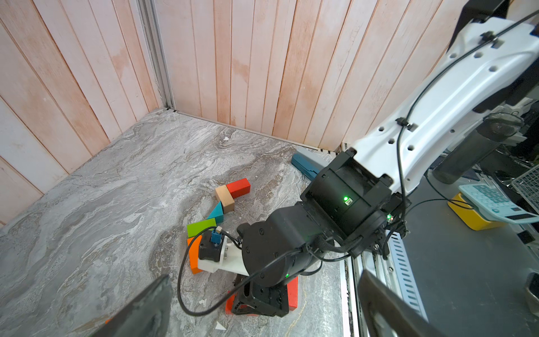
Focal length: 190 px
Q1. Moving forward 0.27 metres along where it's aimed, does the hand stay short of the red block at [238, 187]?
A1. Yes.

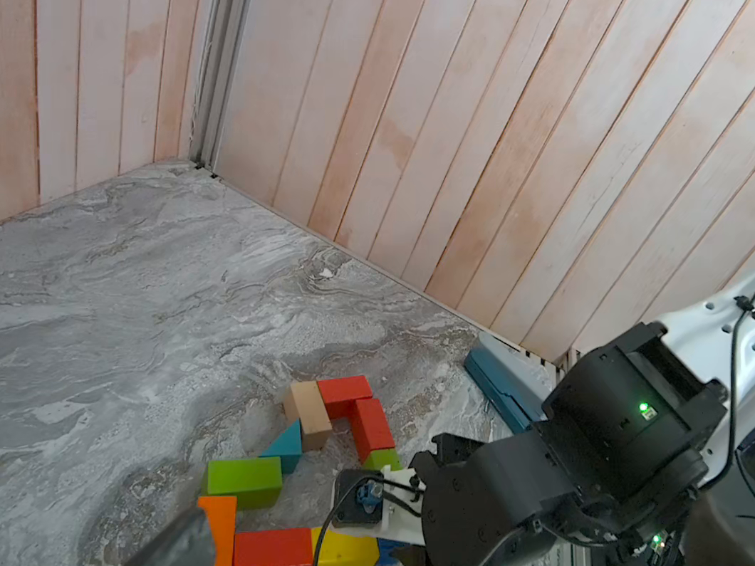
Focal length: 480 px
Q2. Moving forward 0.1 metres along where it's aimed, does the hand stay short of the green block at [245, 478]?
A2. Yes.

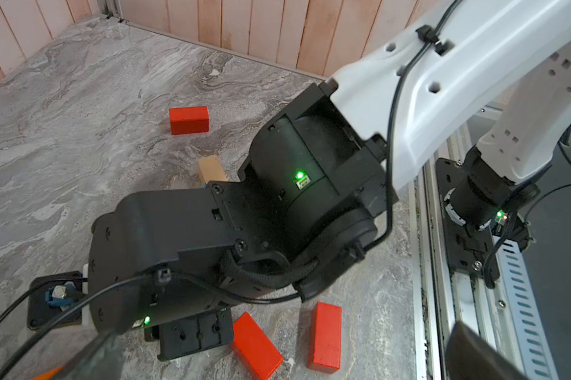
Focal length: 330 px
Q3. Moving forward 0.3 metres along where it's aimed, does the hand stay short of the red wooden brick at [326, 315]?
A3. No.

